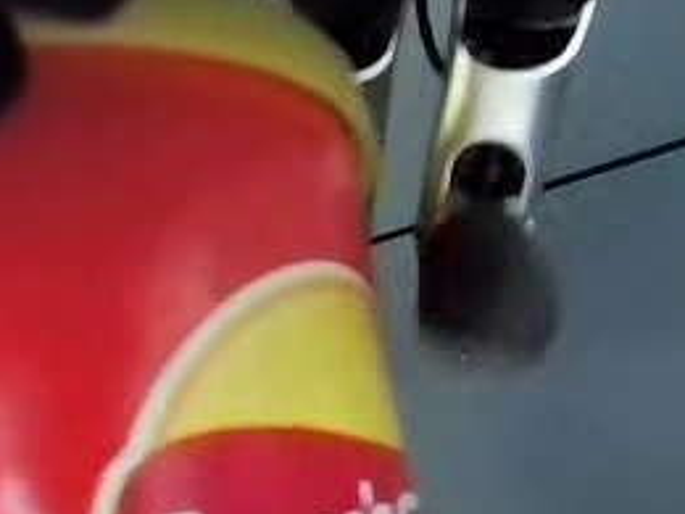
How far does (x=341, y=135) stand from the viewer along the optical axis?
0.260 ft

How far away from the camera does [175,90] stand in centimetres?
6.7

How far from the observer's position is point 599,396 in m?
0.27

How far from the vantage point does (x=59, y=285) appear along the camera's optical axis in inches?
2.32

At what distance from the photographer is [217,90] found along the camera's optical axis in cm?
6.9

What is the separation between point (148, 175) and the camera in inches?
2.52

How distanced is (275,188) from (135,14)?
0.02 meters

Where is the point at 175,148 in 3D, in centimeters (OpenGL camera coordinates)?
(-1.3, 0.8, -6.6)

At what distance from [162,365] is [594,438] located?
0.778ft

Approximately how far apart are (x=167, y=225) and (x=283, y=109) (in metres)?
0.02

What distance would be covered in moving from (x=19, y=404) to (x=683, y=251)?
0.25 metres

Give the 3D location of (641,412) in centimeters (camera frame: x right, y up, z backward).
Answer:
(9.3, -4.9, -26.7)

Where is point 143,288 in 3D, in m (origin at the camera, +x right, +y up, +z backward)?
(-0.015, -0.002, -0.061)

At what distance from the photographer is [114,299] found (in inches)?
2.37

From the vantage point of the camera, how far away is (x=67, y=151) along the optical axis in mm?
62

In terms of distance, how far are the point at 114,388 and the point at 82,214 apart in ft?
0.04

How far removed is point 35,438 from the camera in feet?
0.18
